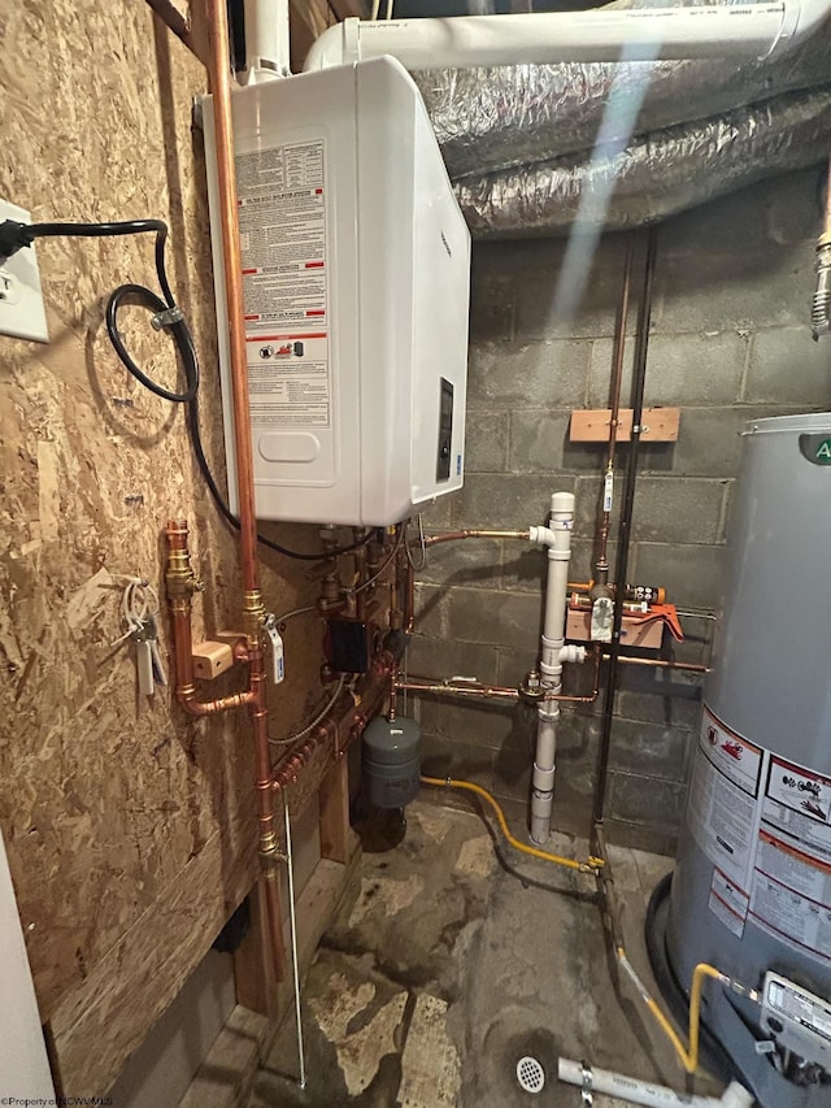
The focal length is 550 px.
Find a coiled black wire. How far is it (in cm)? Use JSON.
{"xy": [179, 339], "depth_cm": 82.4}
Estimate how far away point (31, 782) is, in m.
0.673
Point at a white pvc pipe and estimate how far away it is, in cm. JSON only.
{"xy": [552, 659], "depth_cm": 161.6}
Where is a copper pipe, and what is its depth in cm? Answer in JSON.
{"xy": [614, 408], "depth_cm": 148.9}
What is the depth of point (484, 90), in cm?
112.0
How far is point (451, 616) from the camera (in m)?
1.792
